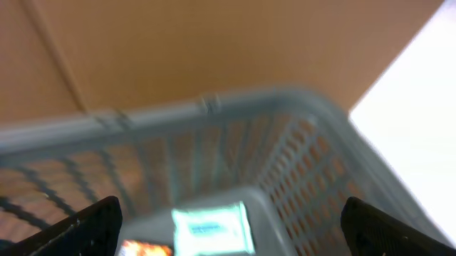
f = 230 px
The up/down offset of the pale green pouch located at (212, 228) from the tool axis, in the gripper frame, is 0.25 m down.
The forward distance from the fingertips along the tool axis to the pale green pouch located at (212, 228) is 0.20 m.
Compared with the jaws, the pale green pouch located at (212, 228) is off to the left.
